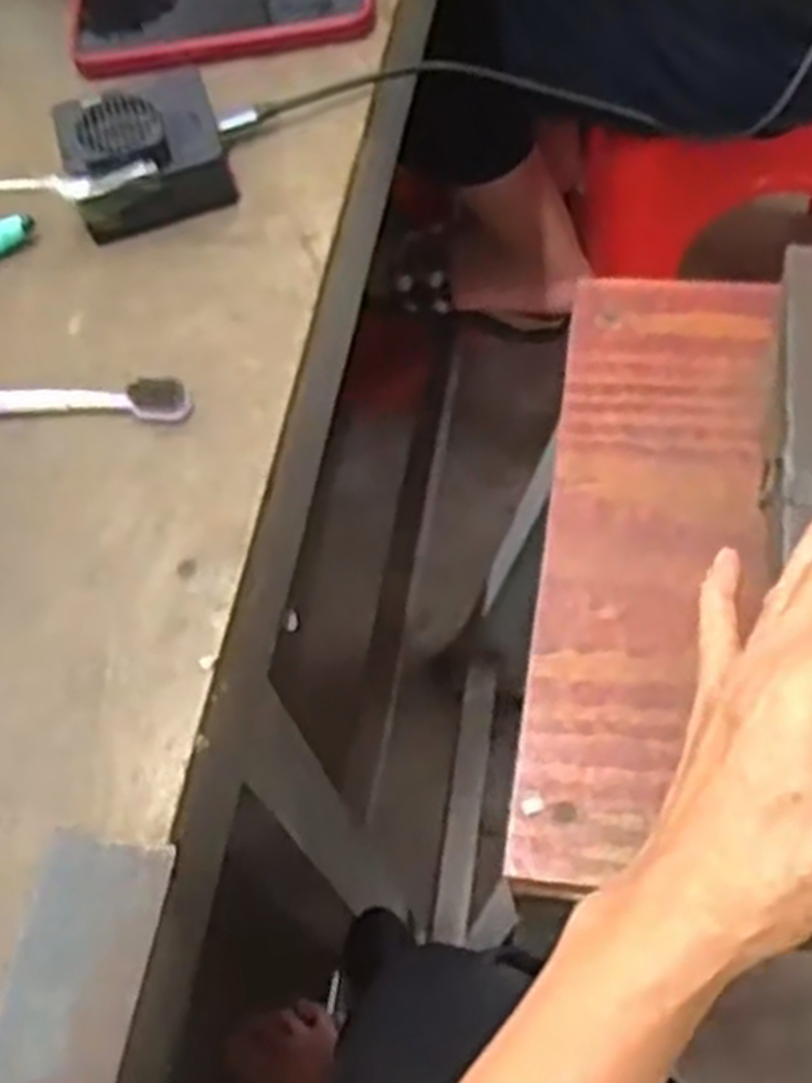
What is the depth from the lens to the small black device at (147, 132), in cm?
57.7
